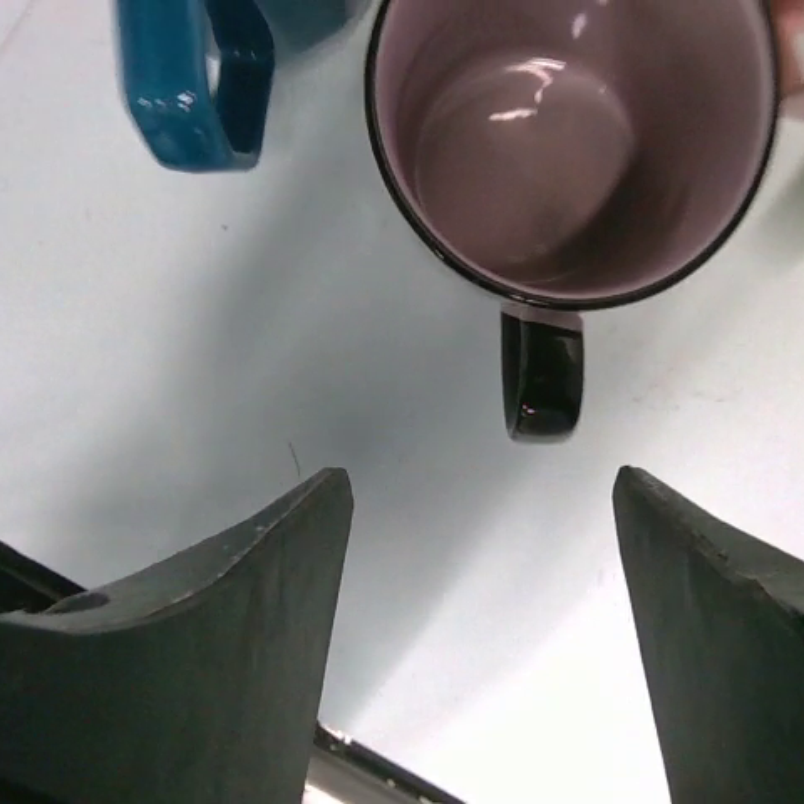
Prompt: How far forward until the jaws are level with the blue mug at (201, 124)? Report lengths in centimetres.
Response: Roughly 3.7 centimetres.

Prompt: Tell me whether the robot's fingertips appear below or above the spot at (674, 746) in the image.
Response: Above.

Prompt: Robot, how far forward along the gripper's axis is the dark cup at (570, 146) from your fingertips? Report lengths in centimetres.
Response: Roughly 11.7 centimetres.

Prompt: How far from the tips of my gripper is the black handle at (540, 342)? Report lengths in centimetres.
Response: Roughly 3.7 centimetres.

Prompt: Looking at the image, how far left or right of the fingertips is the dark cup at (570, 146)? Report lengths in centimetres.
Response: 2.8 centimetres right.

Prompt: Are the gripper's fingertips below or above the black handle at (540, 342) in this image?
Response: Below.

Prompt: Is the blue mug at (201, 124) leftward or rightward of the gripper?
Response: Left.

